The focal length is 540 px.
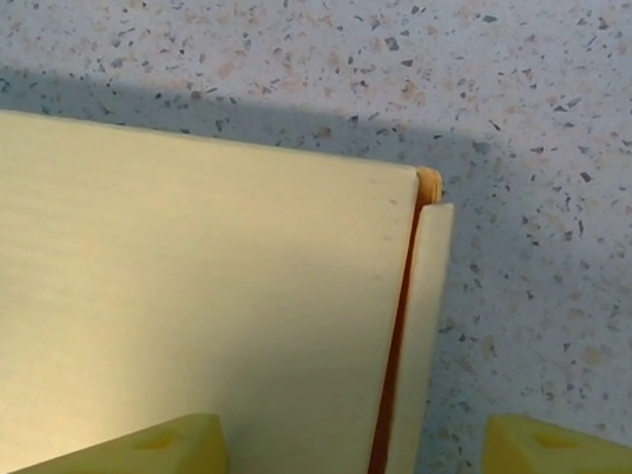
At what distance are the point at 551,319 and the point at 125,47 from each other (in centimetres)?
14.6

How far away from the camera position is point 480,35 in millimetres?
150

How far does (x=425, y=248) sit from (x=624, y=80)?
8.8 centimetres

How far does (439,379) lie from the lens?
0.131 meters

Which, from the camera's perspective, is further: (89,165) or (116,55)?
(116,55)

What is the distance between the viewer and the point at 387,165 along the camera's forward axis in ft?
0.334

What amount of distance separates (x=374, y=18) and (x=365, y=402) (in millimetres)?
113

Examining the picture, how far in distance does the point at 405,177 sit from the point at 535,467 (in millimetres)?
53

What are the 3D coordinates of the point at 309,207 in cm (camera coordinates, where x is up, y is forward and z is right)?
(0.5, 10.3, -0.1)

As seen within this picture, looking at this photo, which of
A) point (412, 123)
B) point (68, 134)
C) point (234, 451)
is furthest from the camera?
point (412, 123)

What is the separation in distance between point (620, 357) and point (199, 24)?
0.489ft

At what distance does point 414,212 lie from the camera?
99 millimetres

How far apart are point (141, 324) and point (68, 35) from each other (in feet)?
0.381

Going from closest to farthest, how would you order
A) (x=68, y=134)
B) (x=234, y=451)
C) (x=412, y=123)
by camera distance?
(x=234, y=451) < (x=68, y=134) < (x=412, y=123)

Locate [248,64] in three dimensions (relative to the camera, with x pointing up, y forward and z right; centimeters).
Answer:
(5.1, 16.1, -2.0)

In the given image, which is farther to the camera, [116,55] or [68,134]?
[116,55]

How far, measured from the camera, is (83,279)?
107 millimetres

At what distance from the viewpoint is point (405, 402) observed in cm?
9.1

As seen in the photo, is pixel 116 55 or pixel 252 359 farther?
pixel 116 55

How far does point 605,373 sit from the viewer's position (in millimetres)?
124

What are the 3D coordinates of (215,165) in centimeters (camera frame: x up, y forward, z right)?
(1.4, 10.8, -2.0)

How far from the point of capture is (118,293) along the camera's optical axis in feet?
0.346

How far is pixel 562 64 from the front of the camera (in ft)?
0.473
